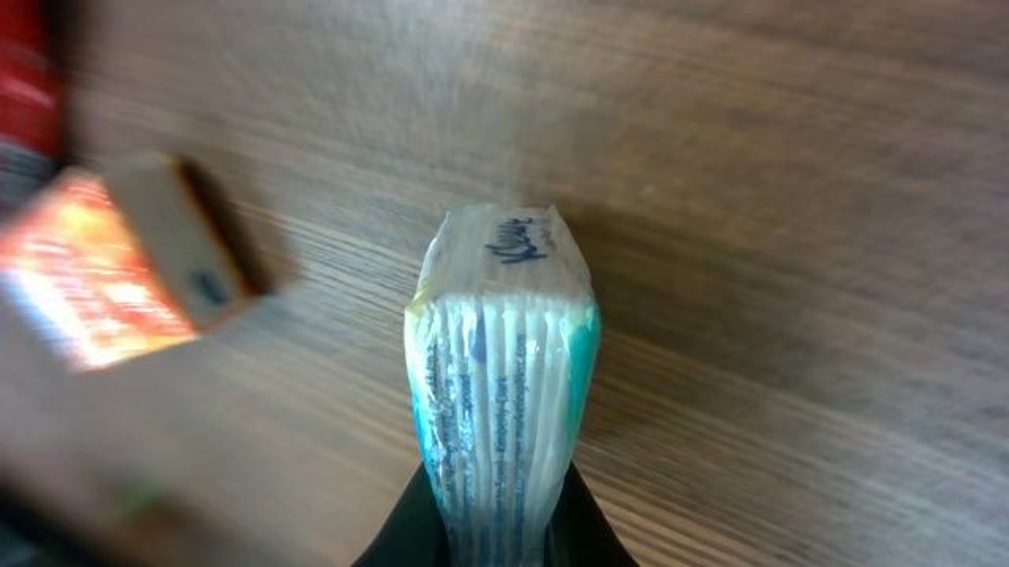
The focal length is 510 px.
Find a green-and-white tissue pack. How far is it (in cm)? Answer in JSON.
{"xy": [502, 312], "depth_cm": 6.0}
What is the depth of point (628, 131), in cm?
10.2
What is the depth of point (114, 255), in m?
0.144
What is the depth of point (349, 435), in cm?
18.0
